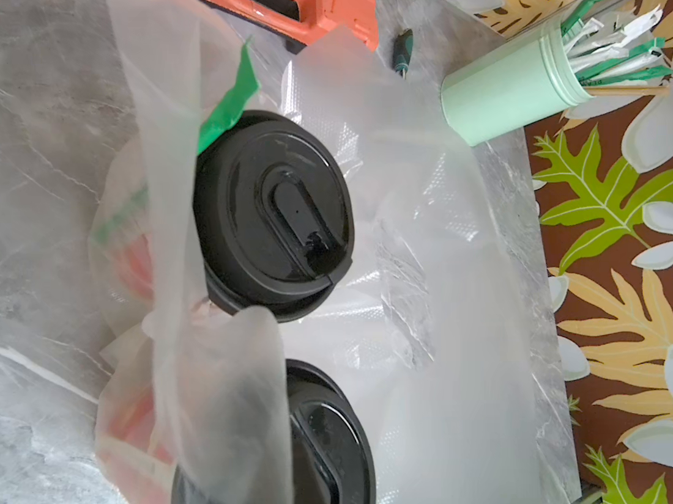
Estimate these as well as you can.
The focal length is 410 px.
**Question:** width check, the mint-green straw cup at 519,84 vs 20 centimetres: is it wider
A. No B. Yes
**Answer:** A

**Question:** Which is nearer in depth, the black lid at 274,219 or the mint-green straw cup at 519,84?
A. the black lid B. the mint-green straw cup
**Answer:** A

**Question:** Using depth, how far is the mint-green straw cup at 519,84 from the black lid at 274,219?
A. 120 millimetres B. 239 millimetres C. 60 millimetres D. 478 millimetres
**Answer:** D

